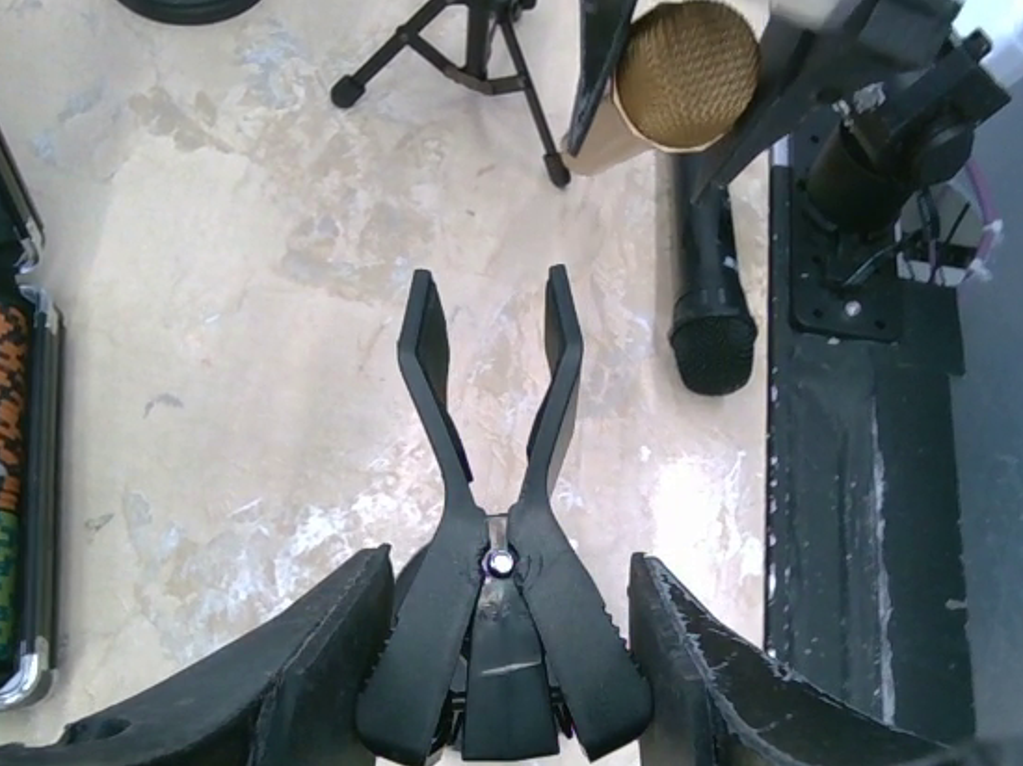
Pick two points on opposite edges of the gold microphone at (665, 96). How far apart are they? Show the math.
Real size: about 4.3 cm
Edges: (614, 70), (729, 128)
Size in pixels = sqrt((729 - 614)^2 + (128 - 70)^2) = 129 px
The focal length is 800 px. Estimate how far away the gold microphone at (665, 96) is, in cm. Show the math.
Distance from the camera = focal length * real size / size in pixels = 800 * 4.3 / 129 = 26.7 cm
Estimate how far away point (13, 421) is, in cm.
37.9
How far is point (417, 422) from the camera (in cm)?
44.2
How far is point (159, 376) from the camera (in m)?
0.432
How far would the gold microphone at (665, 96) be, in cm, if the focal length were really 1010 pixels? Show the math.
Distance from the camera = focal length * real size / size in pixels = 1010 * 4.3 / 129 = 33.7 cm
